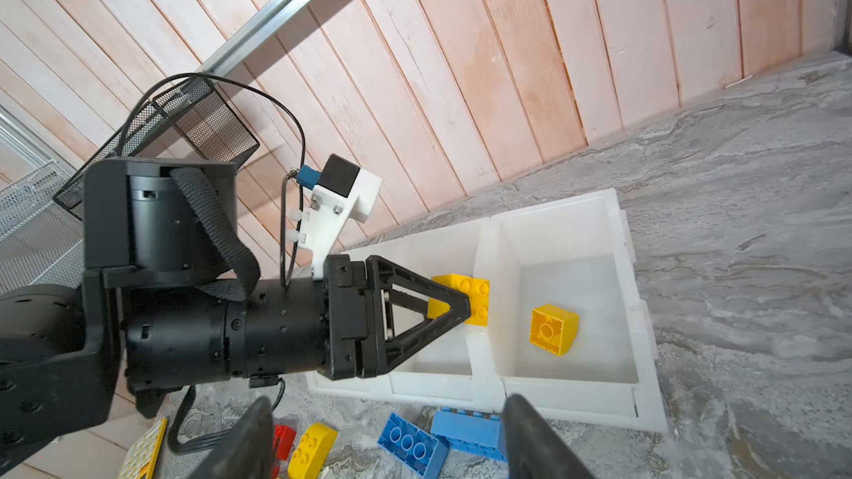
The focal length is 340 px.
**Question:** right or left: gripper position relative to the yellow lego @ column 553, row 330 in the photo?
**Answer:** Left.

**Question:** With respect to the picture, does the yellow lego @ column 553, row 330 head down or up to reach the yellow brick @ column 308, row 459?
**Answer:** Down.

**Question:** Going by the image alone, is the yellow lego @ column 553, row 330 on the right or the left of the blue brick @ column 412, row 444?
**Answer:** Right.

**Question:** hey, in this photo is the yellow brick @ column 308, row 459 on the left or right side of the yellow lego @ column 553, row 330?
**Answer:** Left.

